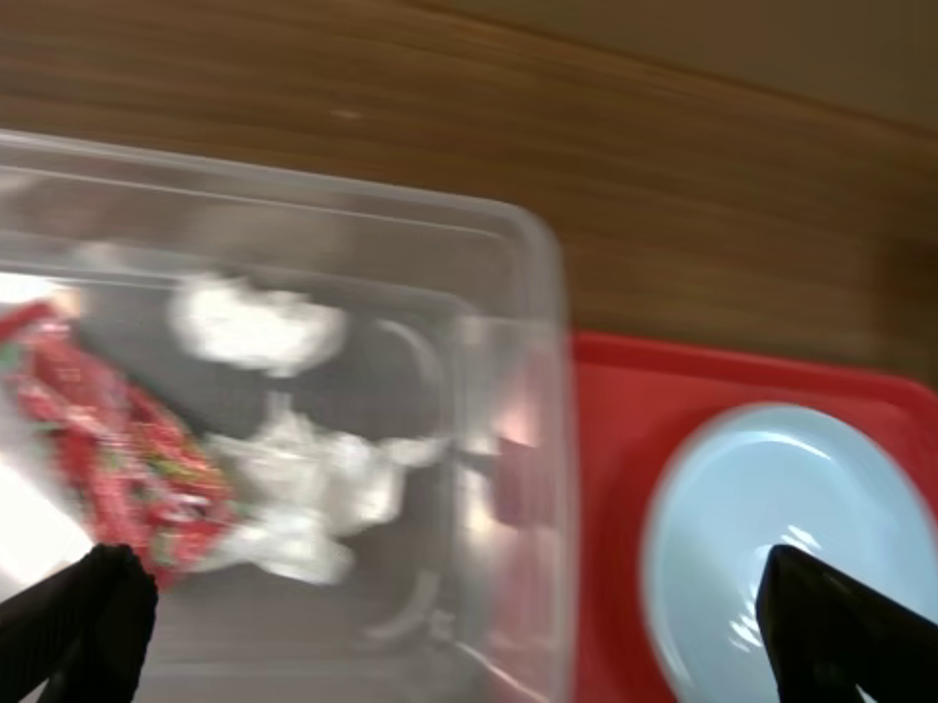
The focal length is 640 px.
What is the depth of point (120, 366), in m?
0.275
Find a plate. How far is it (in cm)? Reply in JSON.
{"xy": [778, 477], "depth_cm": 35.0}
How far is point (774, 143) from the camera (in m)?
0.414
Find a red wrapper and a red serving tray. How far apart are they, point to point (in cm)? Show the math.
Red wrapper: pixel (139, 471), depth ≈ 24.5 cm
Red serving tray: pixel (657, 387), depth ≈ 34.6 cm
Gap in the image plane ≈ 23.4 cm
Depth gap = 34.6 − 24.5 = 10.1 cm
Straight-line distance = √(gap in the image plane² + depth gap²) = √(23.4² + 10.1²) = 25.5 cm
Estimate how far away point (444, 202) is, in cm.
22.7
